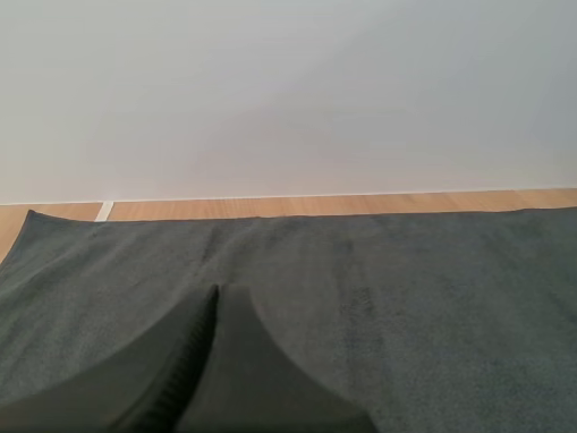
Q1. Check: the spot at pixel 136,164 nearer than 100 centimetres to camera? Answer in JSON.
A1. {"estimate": true}

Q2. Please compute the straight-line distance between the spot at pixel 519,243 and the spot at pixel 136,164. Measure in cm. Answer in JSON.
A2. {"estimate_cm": 39.1}

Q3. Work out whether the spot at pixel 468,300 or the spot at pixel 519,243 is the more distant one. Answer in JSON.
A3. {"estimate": "spot at pixel 519,243"}

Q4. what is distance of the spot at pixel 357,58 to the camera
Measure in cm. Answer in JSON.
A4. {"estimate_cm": 42.8}

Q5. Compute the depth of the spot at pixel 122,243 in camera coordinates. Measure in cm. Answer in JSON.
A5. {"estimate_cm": 40.8}

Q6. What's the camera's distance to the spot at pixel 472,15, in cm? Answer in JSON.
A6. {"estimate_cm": 41.7}

